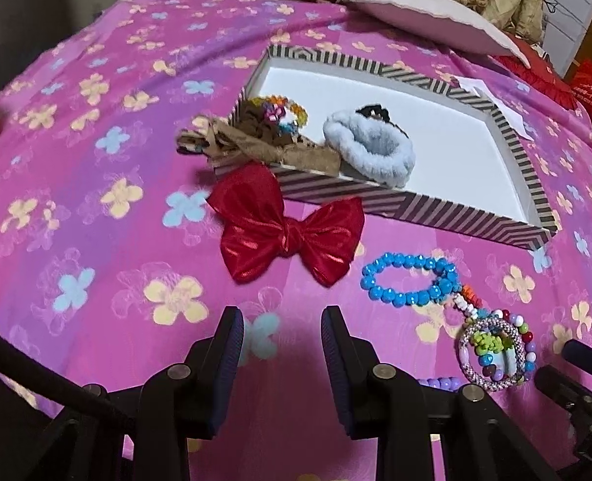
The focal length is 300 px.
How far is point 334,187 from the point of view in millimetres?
219

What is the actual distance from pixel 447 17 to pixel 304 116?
43.9 cm

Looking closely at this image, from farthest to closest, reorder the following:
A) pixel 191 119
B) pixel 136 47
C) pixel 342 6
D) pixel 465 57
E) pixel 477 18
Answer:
pixel 342 6 > pixel 465 57 > pixel 477 18 > pixel 136 47 > pixel 191 119

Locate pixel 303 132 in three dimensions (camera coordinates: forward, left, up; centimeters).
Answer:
(28.6, -0.8, 10.7)

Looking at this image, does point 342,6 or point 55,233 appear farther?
point 342,6

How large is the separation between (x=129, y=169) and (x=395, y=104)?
12.43 inches

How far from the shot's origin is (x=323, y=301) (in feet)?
0.660

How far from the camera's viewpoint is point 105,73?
34.0 centimetres

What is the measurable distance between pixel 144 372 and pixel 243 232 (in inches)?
4.52

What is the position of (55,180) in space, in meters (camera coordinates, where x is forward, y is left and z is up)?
(0.225, 0.239, 0.060)

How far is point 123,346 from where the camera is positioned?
0.165 m

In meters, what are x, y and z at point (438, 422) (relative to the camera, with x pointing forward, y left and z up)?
(0.065, -0.040, -0.050)

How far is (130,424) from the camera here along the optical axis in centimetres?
6.1

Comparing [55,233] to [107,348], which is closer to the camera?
[107,348]

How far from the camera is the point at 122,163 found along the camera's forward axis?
0.245 metres

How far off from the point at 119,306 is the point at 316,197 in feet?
0.549

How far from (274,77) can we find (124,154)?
20.7 cm

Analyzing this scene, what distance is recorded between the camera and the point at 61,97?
307 millimetres

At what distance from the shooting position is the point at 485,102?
33.6 centimetres

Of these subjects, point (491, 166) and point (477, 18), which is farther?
point (477, 18)

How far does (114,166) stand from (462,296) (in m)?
0.324

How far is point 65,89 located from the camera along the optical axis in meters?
0.318

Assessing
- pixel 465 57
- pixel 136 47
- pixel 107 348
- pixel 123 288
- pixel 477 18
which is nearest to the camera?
pixel 107 348
